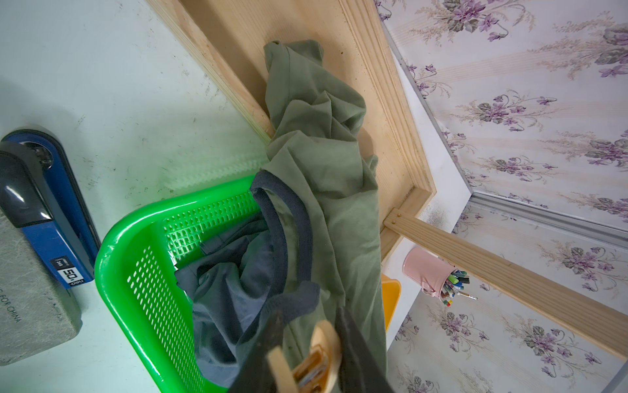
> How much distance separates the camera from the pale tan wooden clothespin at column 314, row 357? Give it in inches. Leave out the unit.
3.0
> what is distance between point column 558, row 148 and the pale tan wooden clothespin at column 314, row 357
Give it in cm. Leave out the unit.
67.1
